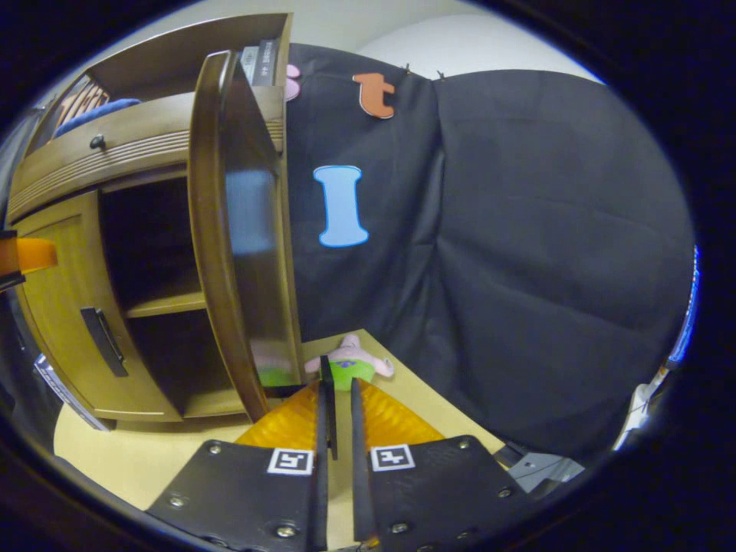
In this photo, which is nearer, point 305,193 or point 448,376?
point 305,193

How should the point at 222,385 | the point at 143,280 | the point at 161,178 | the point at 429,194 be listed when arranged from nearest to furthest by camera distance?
the point at 161,178 → the point at 143,280 → the point at 222,385 → the point at 429,194

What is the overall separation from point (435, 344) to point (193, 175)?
1.065 m

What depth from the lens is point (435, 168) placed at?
0.801m

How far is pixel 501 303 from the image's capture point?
764 mm

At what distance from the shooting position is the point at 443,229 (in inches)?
34.79

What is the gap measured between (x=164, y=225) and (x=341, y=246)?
19.96 inches

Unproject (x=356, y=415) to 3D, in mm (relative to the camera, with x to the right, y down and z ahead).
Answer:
(-3, 73, 96)

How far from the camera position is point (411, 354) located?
104.6cm

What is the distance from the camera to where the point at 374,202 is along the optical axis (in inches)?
30.22

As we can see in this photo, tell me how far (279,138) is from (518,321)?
0.869 metres

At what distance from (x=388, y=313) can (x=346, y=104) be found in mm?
871

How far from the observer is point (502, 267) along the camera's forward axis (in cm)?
74.8

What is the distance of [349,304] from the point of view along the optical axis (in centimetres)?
82.6

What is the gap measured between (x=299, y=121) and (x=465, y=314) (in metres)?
0.935

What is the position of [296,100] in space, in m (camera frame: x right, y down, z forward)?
(-0.191, -0.623, 0.547)

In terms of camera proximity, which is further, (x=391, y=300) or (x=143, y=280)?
(x=391, y=300)

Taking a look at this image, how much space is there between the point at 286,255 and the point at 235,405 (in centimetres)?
34.3

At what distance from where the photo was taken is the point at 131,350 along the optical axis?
21.2 cm

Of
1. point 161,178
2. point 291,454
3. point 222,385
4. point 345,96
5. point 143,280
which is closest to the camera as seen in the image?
point 291,454

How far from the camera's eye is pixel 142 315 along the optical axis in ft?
0.743

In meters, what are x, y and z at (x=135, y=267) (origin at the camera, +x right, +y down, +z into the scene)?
(-0.486, -0.024, 0.342)

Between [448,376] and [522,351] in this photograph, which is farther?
[448,376]
